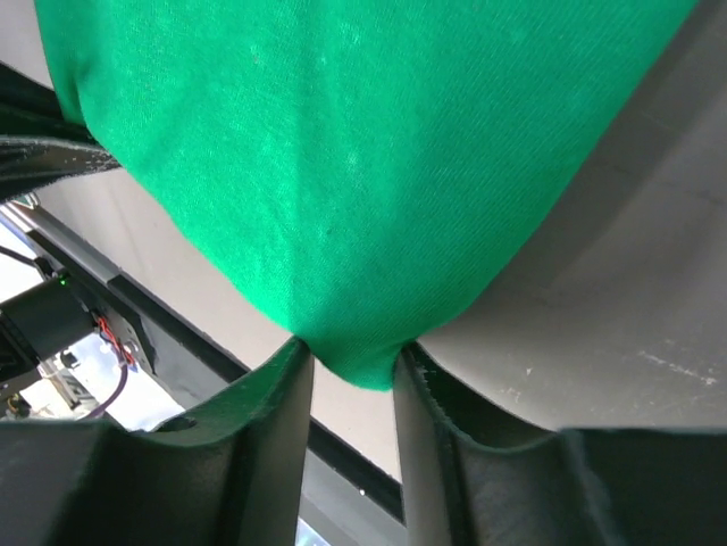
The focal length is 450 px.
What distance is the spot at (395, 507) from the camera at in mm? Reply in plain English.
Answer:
The estimated depth of the spot at (395, 507) from the camera is 247 millimetres.
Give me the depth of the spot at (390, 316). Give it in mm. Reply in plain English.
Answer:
From the lens, the spot at (390, 316) is about 112 millimetres away.
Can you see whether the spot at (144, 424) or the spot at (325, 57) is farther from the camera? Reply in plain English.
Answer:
Of the spot at (144, 424) and the spot at (325, 57), the more remote from the camera is the spot at (144, 424).
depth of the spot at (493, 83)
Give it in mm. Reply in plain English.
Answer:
From where the picture was taken, the spot at (493, 83) is about 77 millimetres away.
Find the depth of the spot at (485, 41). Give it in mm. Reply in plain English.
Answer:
Along the camera's viewing axis, the spot at (485, 41) is 75 millimetres out.
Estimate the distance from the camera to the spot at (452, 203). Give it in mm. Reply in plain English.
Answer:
Relative to the camera, the spot at (452, 203) sits at a depth of 91 millimetres.
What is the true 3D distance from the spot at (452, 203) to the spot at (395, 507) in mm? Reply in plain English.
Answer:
Going straight from the spot at (452, 203) to the spot at (395, 507) covers 212 millimetres.
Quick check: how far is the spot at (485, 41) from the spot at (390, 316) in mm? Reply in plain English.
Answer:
The spot at (390, 316) lies at a distance from the spot at (485, 41) of about 64 millimetres.
